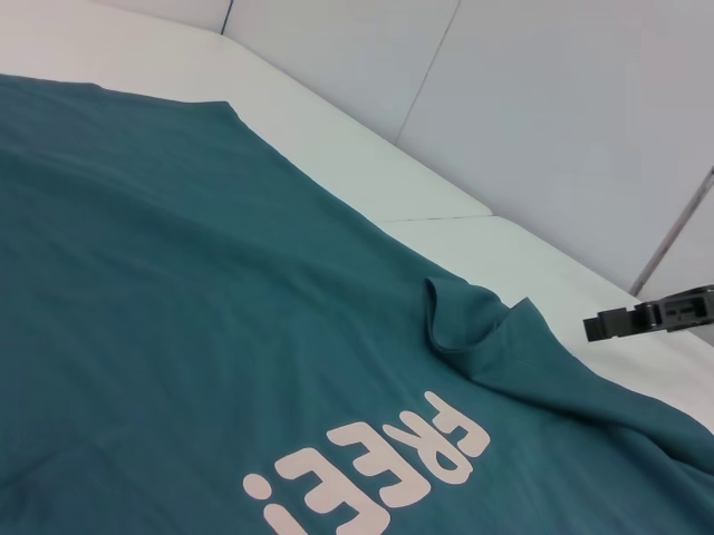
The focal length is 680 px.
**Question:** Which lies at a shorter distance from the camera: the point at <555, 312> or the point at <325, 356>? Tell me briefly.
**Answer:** It looks like the point at <325, 356> is nearer.

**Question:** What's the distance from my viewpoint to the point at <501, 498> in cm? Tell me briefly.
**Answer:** Around 35.9 centimetres.

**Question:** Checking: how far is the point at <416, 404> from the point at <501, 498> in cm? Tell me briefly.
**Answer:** ~7.2 centimetres

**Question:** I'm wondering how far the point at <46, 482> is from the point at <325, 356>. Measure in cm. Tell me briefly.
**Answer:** Around 18.4 centimetres.

